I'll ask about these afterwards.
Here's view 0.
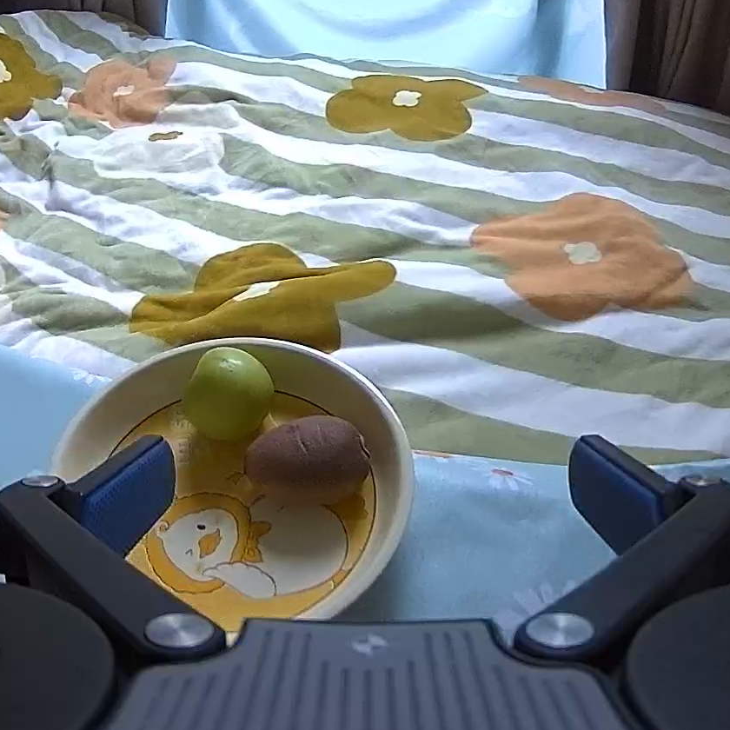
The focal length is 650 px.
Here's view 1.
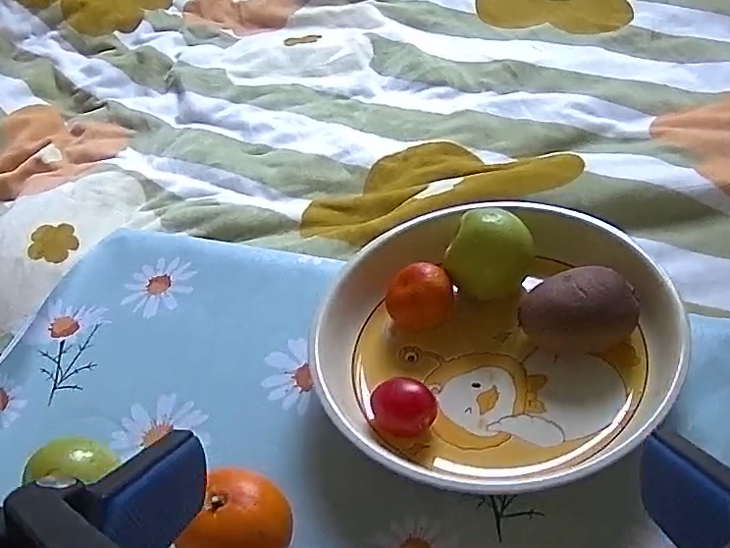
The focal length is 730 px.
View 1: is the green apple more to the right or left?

right

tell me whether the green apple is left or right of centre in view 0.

left

